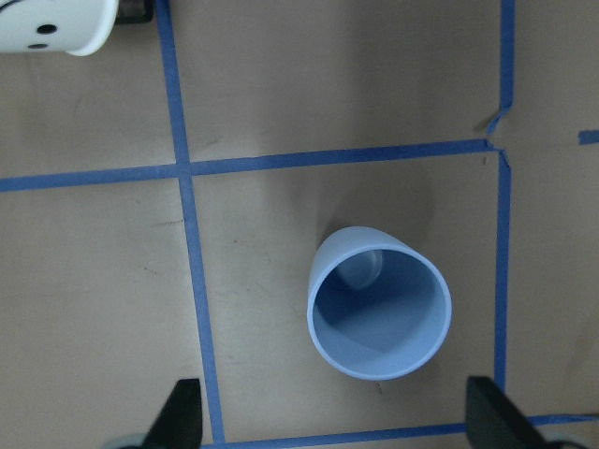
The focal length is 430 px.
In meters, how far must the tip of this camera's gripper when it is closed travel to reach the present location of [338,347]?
0.106

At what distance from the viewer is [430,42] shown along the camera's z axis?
0.304 m

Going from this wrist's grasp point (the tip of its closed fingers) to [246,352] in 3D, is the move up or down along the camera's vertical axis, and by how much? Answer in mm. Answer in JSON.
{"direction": "down", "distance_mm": 46}

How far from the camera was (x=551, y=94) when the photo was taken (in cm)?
31.5

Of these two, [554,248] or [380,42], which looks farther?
[554,248]

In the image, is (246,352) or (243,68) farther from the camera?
(246,352)

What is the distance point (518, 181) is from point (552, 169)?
0.027 m

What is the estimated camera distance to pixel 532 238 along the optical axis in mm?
338

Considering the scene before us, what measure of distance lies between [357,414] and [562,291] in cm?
19.7

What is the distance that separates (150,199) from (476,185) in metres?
0.246

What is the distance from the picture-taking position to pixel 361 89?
31.0 cm

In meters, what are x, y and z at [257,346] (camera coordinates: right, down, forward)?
(-0.037, 0.100, 0.352)

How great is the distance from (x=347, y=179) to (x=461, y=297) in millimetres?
135

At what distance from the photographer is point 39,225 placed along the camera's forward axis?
1.063 ft

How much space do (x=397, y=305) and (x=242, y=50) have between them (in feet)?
0.680

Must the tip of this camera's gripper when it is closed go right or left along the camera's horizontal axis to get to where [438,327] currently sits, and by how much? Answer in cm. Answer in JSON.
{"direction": "right", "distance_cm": 6.6}

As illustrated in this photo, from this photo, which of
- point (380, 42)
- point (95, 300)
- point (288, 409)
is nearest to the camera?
point (380, 42)

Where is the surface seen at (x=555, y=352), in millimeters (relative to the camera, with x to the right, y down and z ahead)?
(210, 107, 361)

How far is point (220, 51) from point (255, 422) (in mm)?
297

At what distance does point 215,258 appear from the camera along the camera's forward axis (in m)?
0.334

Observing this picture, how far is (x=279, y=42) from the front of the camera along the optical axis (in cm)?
30.2

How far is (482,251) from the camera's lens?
33.9 cm

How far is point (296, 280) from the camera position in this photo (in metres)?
0.341

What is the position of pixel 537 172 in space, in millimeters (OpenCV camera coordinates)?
(177, -39, 327)

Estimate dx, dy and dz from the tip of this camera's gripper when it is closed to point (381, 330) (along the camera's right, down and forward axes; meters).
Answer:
(0.040, 0.013, 0.130)

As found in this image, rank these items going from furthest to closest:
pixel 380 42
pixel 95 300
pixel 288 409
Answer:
pixel 288 409 > pixel 95 300 > pixel 380 42

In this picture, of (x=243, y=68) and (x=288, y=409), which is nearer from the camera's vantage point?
(x=243, y=68)
